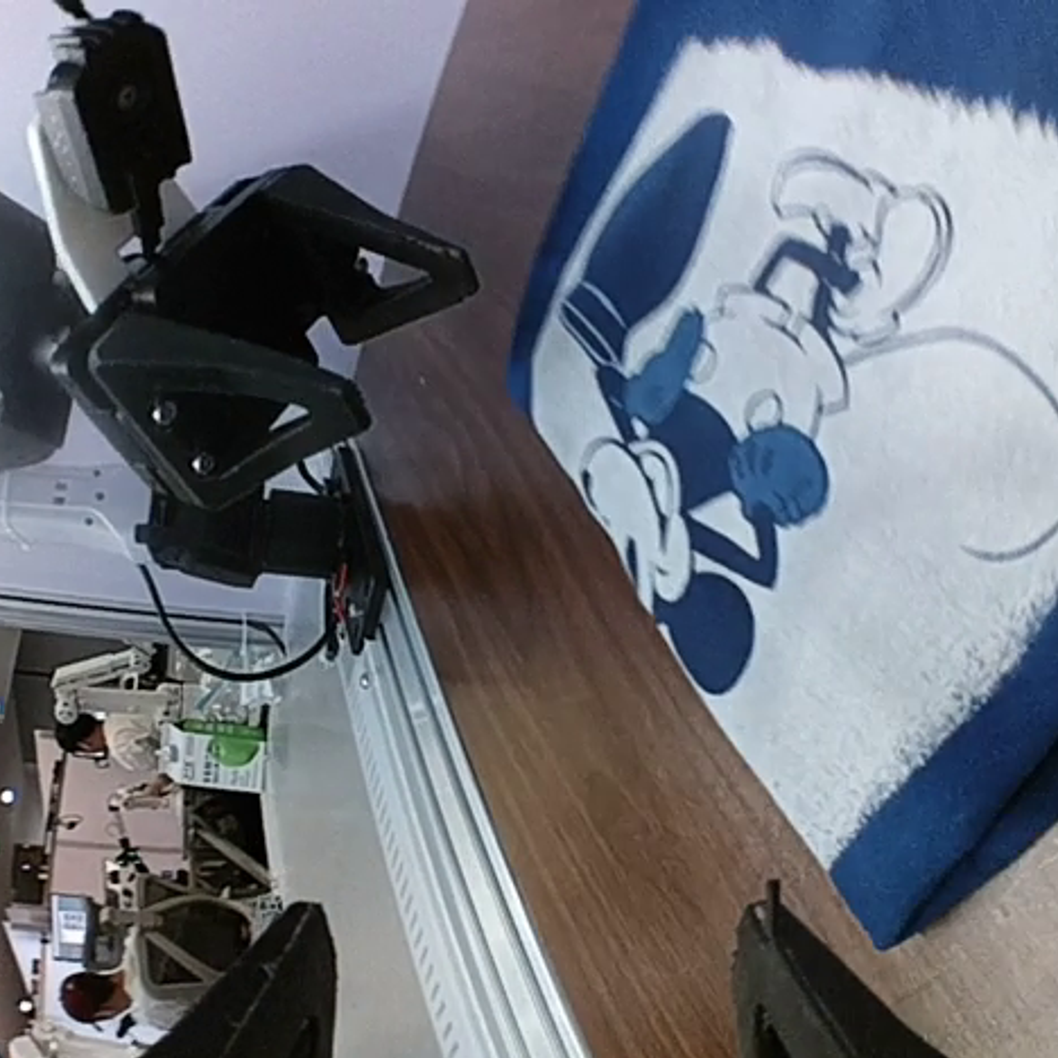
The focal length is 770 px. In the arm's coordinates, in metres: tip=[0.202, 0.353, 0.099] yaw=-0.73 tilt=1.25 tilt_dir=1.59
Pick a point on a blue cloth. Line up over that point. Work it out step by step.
Blue cloth: pixel (753, 159)
Spot straight below the gripper: (886, 885)
Offset right in the image: about 0.011 m (as if seen from straight overhead; perspective puts the point's pixel left of the landing spot)
Offset up in the image: about 0.159 m
Image right, in the arm's axes = (cos(yaw), sin(yaw)) = (cos(-0.73), sin(-0.73)) = (0.745, -0.667)
Image up, in the arm's axes = (-sin(yaw), cos(yaw)) = (0.667, 0.745)
Move = offset right * image right + offset up * image up = 0.011 * (0.745, -0.667) + 0.159 * (0.667, 0.745) = (0.114, 0.111) m
Goal = tip + move = (0.202, 0.353) + (0.114, 0.111) = (0.316, 0.464) m
Length of the move = sqrt(0.114^2 + 0.111^2) = 0.159 m
Lined up before the move (within 0.02 m)? 0.159 >= 0.02, so no
